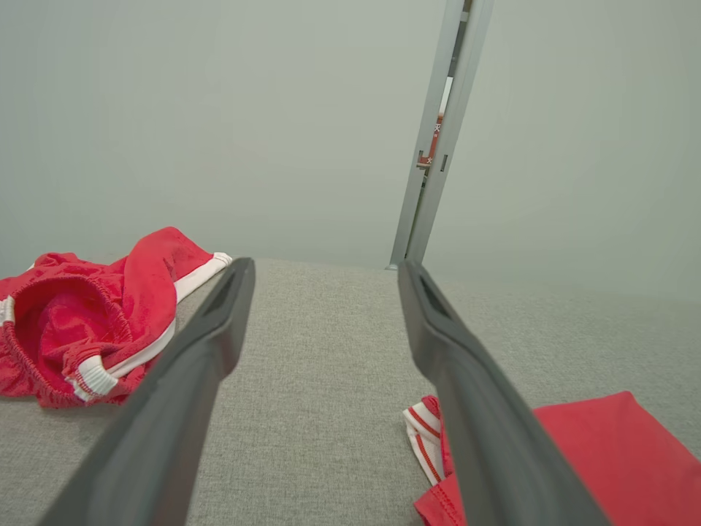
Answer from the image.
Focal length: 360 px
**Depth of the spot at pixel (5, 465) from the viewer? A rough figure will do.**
Approximately 19 centimetres.

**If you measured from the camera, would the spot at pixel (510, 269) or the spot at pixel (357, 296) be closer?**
The spot at pixel (357, 296) is nearer.

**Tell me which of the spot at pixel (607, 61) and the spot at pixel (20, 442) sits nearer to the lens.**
The closer one is the spot at pixel (20, 442).

